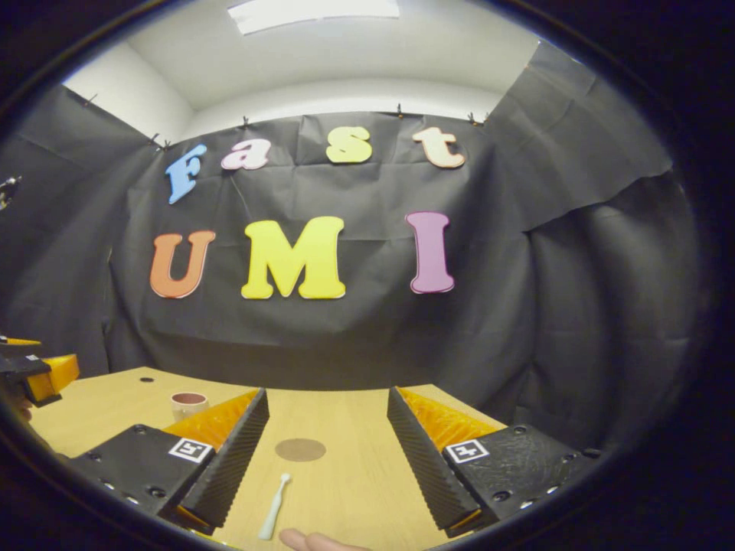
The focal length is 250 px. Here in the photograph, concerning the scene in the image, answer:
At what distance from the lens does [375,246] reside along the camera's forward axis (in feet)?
2.67

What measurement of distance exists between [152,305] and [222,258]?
39.8cm

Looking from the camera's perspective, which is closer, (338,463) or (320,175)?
(338,463)

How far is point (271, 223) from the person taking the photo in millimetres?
830

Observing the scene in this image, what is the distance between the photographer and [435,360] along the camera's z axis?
0.78 metres

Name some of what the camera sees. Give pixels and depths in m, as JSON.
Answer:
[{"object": "coaster", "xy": [300, 449], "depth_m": 0.346}]

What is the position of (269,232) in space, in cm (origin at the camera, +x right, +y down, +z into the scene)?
(-35.0, -18.0, 82.1)

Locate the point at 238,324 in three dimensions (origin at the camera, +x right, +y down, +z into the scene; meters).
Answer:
(-0.434, 0.188, 0.736)

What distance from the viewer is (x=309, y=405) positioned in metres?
0.59

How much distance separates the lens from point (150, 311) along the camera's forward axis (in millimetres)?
693

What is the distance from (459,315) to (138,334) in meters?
1.28

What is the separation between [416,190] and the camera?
867 mm

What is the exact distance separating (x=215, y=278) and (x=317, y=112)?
1.10 m

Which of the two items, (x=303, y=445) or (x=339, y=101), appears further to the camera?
(x=339, y=101)

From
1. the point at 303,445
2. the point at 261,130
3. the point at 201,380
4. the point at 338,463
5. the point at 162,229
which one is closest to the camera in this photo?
the point at 338,463

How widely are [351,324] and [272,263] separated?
0.36 meters

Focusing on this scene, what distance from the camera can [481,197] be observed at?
0.83 meters

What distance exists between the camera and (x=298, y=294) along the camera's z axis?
77.9cm
